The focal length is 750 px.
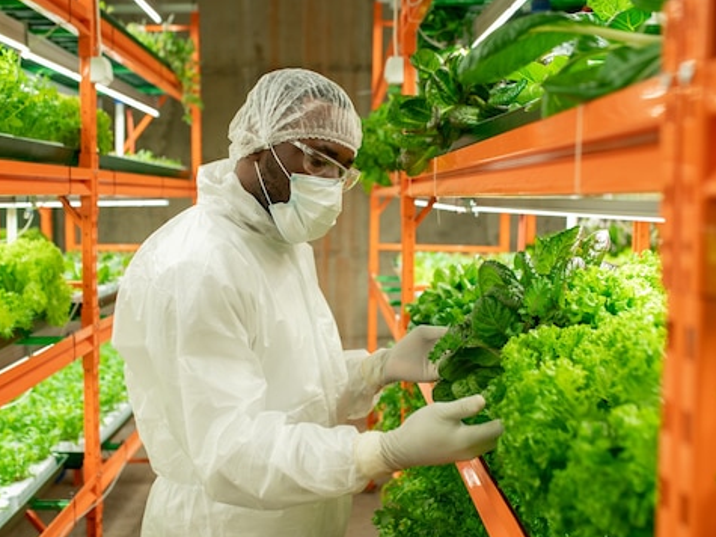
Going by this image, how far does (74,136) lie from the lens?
3.94 meters

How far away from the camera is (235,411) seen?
201 cm

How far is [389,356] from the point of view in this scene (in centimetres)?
275

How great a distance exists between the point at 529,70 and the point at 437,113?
0.42 meters

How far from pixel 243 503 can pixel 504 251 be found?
514 centimetres

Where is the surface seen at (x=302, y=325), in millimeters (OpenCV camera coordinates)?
(-188, 191, 2530)

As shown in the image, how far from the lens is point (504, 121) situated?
1.55 m

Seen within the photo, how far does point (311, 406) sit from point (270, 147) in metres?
0.85

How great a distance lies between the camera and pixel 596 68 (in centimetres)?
109

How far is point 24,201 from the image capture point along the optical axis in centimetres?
420

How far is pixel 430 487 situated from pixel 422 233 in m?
6.82

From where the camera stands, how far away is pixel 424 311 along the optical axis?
2845 mm

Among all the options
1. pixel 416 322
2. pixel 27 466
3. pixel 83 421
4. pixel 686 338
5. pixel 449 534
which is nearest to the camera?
pixel 686 338

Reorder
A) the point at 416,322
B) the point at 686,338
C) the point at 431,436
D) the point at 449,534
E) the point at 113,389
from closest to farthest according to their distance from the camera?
the point at 686,338 < the point at 431,436 < the point at 449,534 < the point at 416,322 < the point at 113,389

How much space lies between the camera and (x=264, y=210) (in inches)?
98.6

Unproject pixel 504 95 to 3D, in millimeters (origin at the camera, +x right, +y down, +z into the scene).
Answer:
(403, -477, 2104)

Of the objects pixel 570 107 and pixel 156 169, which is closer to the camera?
pixel 570 107

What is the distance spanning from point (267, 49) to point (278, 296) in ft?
22.2

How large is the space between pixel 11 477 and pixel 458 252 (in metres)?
5.04

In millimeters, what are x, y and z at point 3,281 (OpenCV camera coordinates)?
(-1666, 60, 3473)

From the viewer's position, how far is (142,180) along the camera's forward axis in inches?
208

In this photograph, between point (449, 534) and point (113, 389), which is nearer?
point (449, 534)

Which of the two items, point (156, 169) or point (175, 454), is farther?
point (156, 169)
